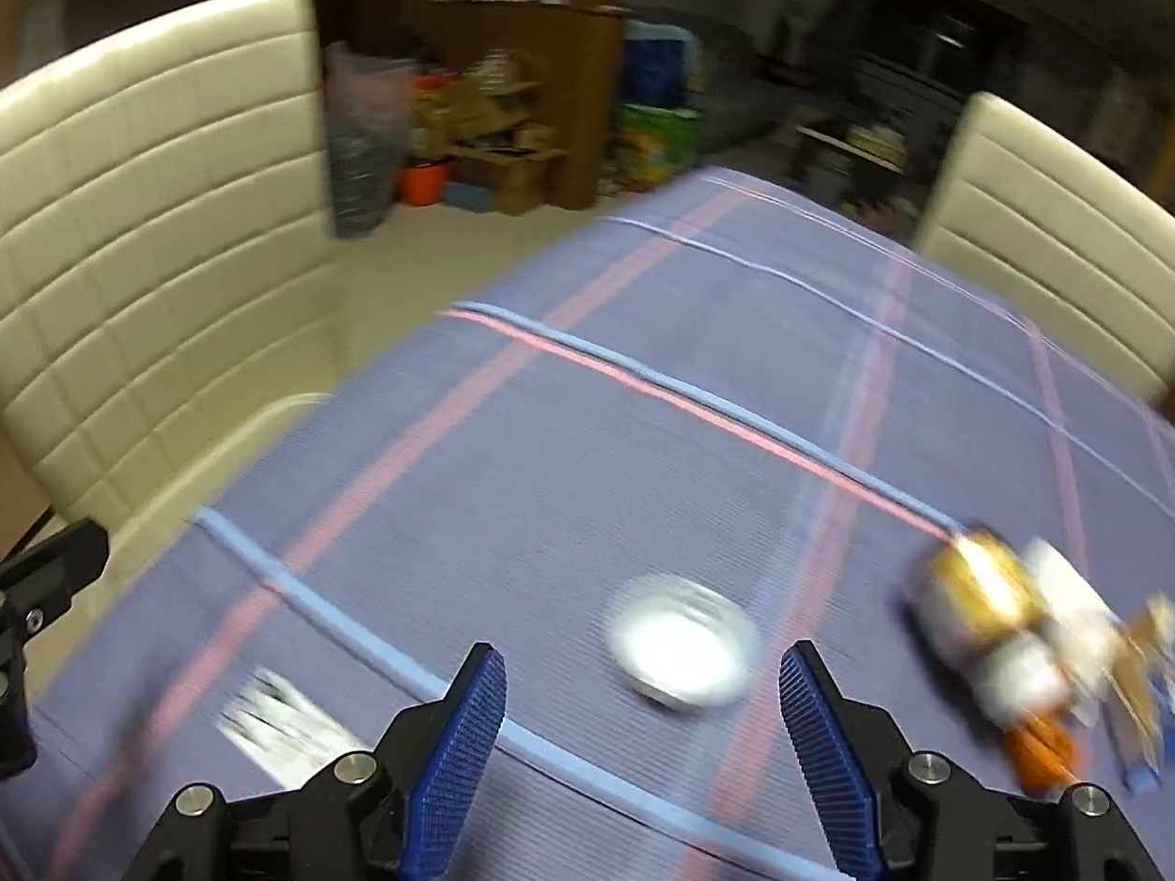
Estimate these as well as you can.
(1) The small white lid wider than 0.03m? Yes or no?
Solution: Yes
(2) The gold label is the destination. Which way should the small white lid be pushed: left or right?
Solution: Right
